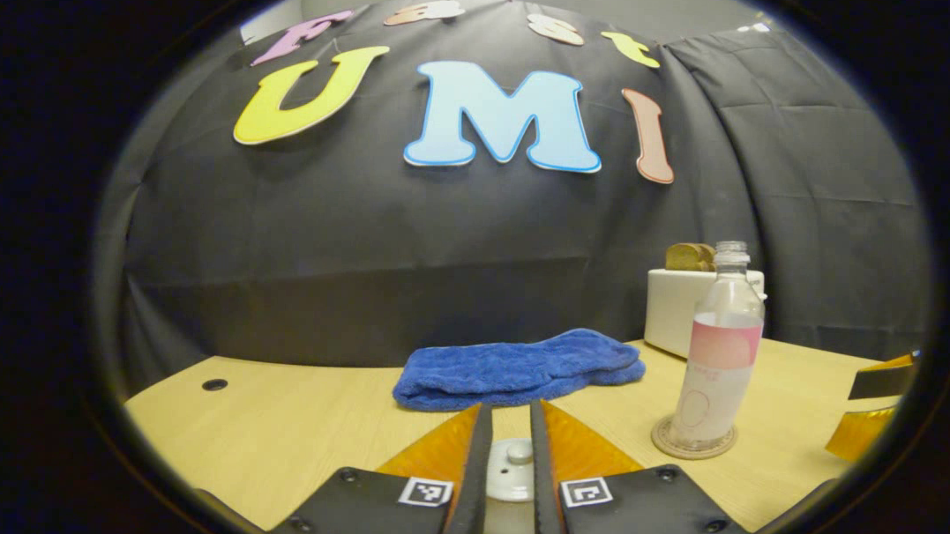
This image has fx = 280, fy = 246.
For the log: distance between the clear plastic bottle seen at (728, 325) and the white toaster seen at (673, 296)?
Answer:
31.1 centimetres.
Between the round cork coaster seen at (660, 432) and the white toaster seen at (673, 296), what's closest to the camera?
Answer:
The round cork coaster.
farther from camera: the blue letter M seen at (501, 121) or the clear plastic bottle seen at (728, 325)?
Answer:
The blue letter M.
